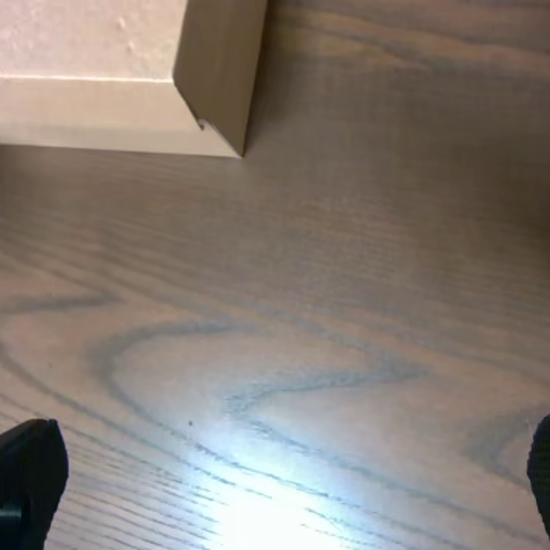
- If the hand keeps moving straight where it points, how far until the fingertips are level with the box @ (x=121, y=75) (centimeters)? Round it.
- about 17 centimeters
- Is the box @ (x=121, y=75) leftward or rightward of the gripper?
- left
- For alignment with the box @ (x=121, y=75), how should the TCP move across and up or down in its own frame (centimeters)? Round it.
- left 8 centimeters, then up 6 centimeters
